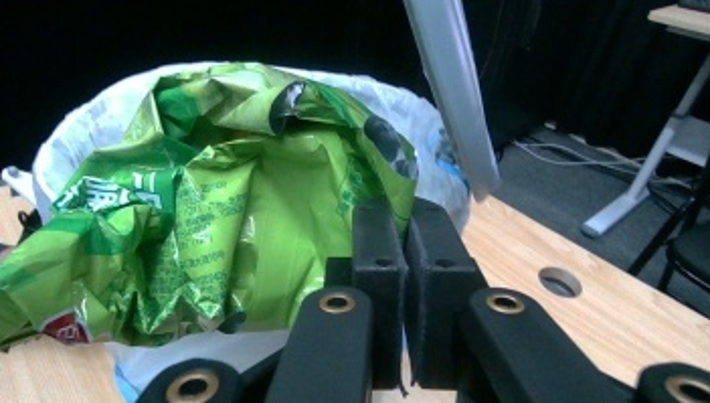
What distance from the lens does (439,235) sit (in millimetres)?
91

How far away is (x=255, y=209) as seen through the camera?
10.5cm

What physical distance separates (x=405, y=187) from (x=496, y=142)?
2.07 meters

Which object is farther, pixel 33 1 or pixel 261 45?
pixel 261 45

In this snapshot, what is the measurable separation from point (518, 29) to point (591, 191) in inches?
30.29

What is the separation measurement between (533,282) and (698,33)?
3.740ft

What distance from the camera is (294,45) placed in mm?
1703

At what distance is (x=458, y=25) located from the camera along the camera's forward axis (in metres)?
0.12

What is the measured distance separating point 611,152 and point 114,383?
2344 mm

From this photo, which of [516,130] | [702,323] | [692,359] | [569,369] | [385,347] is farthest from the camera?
[516,130]

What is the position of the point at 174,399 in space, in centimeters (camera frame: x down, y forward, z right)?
(2.5, 5.4, -2.3)

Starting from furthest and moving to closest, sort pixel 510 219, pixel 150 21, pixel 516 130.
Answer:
pixel 516 130 → pixel 150 21 → pixel 510 219

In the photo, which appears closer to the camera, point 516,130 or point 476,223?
point 476,223

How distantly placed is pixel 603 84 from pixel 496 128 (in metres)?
0.58

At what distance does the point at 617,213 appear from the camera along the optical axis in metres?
1.74

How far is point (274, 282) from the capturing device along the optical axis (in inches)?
4.00

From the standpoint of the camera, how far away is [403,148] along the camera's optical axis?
106 millimetres

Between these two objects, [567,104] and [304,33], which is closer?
[304,33]

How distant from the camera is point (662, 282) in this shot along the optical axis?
3.881 feet

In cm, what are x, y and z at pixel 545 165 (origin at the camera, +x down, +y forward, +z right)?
(-17.0, 207.3, 89.2)

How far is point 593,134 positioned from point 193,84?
2412 millimetres

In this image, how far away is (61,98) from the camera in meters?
1.26

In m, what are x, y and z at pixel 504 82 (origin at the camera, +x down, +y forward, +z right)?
(-0.489, 1.822, 0.614)
